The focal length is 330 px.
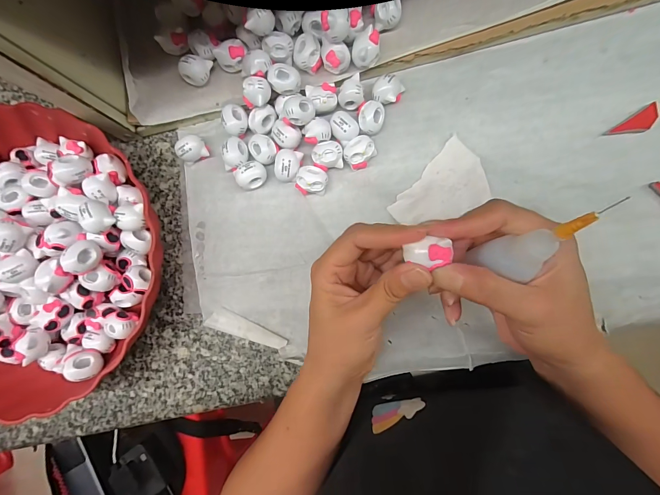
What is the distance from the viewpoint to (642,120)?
24.4cm

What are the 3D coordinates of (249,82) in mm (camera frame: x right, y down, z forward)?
(-61, -126, 247)

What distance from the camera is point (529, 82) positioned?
259 millimetres

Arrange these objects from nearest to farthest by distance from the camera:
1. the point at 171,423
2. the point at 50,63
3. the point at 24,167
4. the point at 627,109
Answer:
1. the point at 50,63
2. the point at 627,109
3. the point at 24,167
4. the point at 171,423

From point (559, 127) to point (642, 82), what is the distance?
6.9cm

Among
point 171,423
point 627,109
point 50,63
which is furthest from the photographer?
point 171,423

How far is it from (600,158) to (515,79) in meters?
0.089

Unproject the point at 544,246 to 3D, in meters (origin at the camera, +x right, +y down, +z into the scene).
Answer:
(0.096, -0.001, 0.146)

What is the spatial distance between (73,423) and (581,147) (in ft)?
1.593

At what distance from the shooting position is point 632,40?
24.9 cm

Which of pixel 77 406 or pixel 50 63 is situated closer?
pixel 50 63

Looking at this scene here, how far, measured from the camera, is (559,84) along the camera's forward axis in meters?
0.257

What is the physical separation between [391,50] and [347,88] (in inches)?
1.91

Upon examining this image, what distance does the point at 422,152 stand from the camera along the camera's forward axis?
264mm

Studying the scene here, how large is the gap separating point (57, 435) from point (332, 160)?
34.2cm

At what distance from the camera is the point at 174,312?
28.4cm

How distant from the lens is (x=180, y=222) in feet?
0.943

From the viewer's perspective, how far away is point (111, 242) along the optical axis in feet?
0.825

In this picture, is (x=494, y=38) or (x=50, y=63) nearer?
(x=50, y=63)

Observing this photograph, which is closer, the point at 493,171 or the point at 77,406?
the point at 493,171

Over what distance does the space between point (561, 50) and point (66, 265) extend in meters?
0.406

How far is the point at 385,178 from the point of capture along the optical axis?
267mm

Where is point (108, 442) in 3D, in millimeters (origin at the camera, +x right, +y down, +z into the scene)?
(-358, 314, 524)
